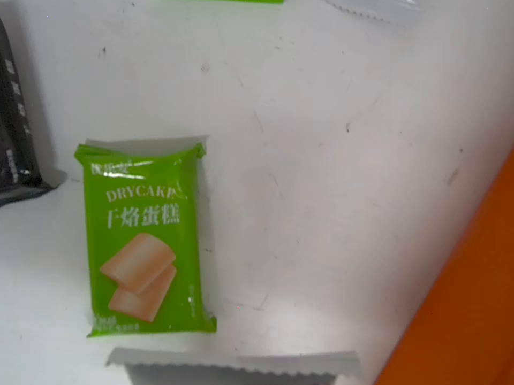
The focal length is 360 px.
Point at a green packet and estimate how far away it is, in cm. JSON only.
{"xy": [138, 191], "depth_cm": 14.3}
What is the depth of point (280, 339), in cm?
16.0
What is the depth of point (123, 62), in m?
0.152
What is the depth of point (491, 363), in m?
0.112
